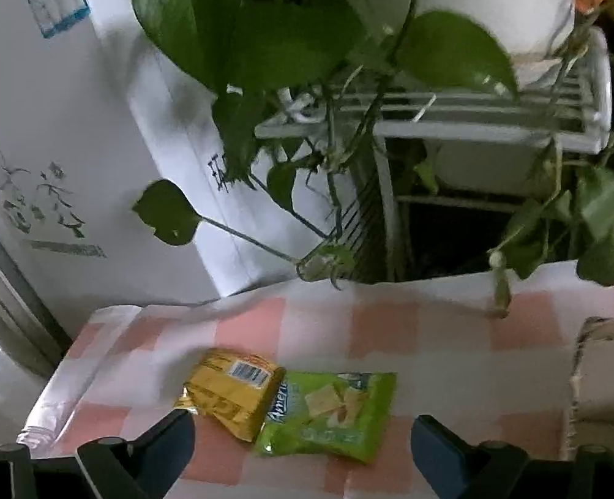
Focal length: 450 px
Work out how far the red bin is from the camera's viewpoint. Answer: Not in view
How far from the camera would you say the surface at column 595, row 82 is? Answer: 0.232 meters
Estimate the camera's range to the yellow packet. Answer: 0.307 meters
Not the pixel distance, the real one: how far is the surface at column 232, row 8 from the surface at column 398, row 378? Answer: 0.249 meters
